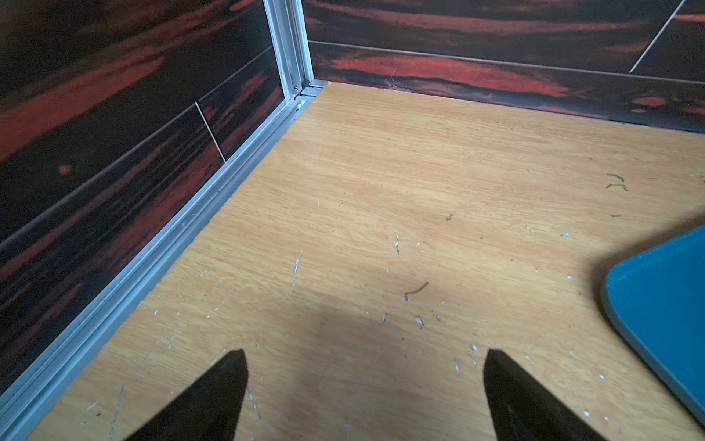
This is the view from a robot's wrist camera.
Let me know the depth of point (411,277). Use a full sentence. The distance from the camera to point (411,277) comes out to 7.6 inches.
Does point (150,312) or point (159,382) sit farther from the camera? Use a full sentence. Of point (150,312) and point (159,382), the camera is farther from point (150,312).
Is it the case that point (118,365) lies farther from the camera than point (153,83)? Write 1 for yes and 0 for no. 0
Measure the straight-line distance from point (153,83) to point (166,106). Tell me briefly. The Euclidean distance from point (153,83) to point (166,106) measures 0.8 inches.
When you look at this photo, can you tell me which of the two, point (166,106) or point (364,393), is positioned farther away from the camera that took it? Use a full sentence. Between point (166,106) and point (364,393), the greater distance from the camera belongs to point (166,106).
